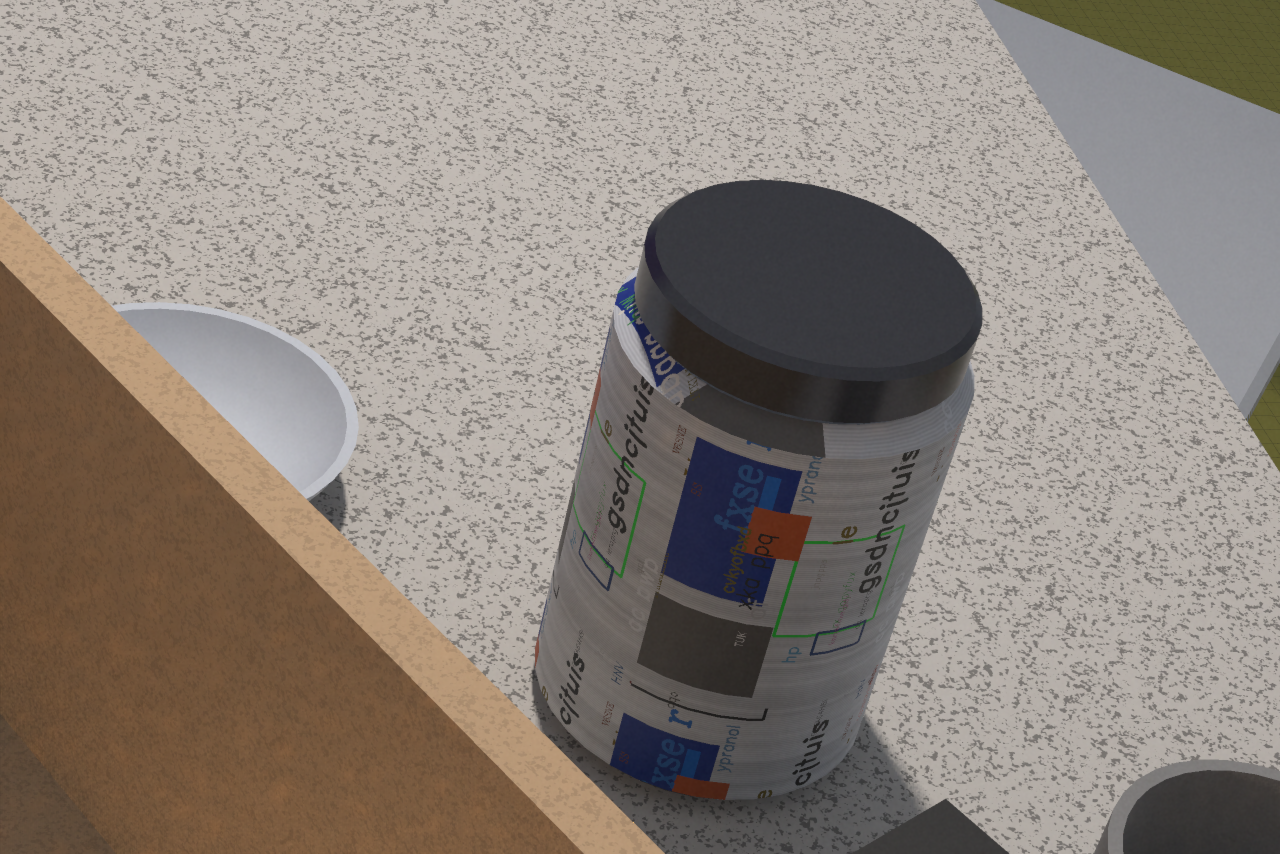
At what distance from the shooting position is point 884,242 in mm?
552

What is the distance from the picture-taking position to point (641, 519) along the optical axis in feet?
1.774

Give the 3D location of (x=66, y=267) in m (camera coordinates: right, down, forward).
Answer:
(-0.115, -0.032, 0.494)

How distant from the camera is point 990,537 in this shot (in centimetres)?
68.9

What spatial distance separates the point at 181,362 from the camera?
662 mm

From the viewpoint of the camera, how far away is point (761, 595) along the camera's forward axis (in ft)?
1.768

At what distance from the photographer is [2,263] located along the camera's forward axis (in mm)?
491

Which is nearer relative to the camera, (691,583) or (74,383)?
(74,383)

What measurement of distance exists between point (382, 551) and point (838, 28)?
370 mm

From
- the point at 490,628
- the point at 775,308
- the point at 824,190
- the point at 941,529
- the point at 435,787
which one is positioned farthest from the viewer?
the point at 941,529

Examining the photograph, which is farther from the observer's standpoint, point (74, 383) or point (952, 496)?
point (952, 496)

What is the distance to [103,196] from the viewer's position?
737 millimetres

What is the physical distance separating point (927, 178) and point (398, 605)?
1.478 feet

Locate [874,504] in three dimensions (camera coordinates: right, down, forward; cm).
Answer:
(5.0, 1.7, 52.9)

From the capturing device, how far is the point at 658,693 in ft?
1.838

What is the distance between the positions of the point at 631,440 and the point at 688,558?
1.13 inches

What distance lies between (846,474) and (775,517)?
18mm

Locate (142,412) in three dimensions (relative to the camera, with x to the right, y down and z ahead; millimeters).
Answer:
(-94, -3, 465)

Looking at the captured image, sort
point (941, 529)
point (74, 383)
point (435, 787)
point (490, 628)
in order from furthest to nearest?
point (941, 529), point (490, 628), point (74, 383), point (435, 787)

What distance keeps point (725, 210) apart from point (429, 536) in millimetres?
140

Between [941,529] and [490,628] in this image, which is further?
[941,529]

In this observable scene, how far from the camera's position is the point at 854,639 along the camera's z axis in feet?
1.830

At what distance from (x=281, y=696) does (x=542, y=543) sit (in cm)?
19.8
